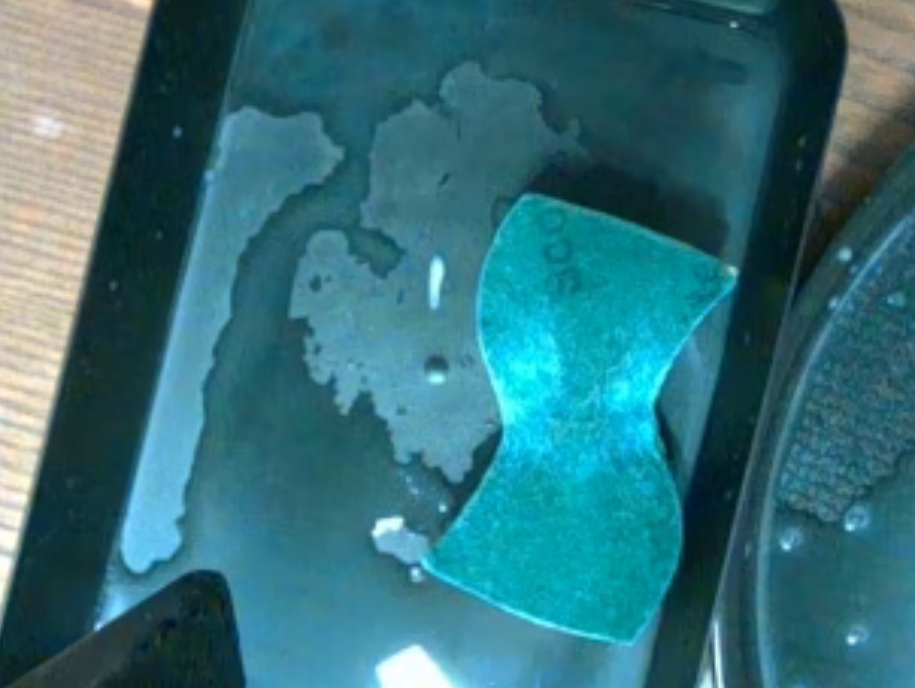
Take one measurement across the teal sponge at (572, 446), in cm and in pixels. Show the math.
True span ~ 11.6 cm
Endpoints: (531, 623), (625, 219)
Apparent span = sqrt((625 - 531)**2 + (623 - 219)**2) = 415 px
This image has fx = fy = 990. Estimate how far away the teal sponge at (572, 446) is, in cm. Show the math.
Depth = focal length * true span / apparent span = 990 * 11.6 / 415 = 27.7 cm
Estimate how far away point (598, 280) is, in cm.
27.2
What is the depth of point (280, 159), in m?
0.304
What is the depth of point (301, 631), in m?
0.300
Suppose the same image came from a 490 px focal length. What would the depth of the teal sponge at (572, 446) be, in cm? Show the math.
Depth = focal length * true span / apparent span = 490 * 11.6 / 415 = 13.7 cm
